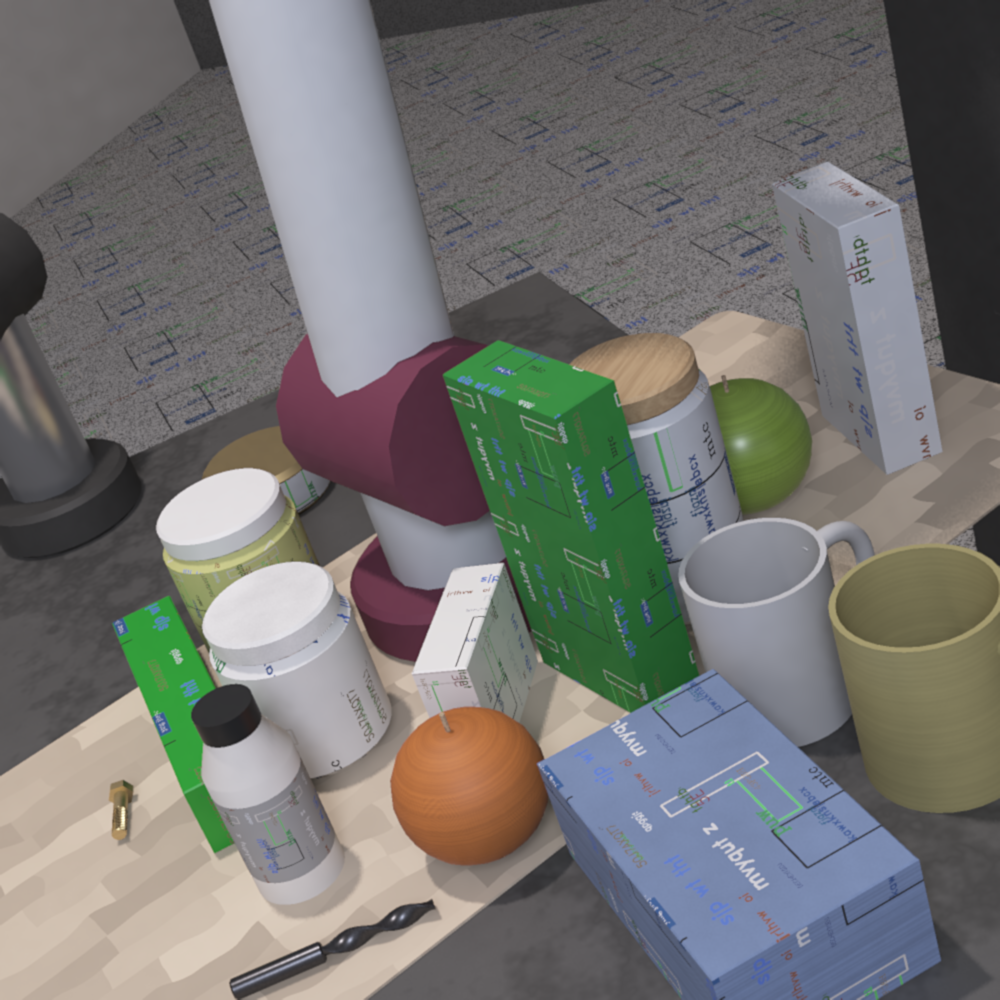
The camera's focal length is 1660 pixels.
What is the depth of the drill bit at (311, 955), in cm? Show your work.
Real size ≈ 10.0 cm
Edge pixels: (231, 990), (433, 903)
Apparent size = √((433 - 231)² + (990 - 903)²) = 220 px
Depth = focal length × real size / apparent size = 1660 × 10.0 / 220 = 75.5 cm
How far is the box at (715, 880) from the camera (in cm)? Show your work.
Real size ≈ 10.9 cm
Edge pixels: (637, 940), (838, 786)
Apparent size = √((838 - 637)² + (940 - 786)²) = 253 px
Depth = focal length × real size / apparent size = 1660 × 10.9 / 253 = 71.5 cm
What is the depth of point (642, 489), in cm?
79.2
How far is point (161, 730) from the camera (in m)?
0.885
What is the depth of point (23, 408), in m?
1.149
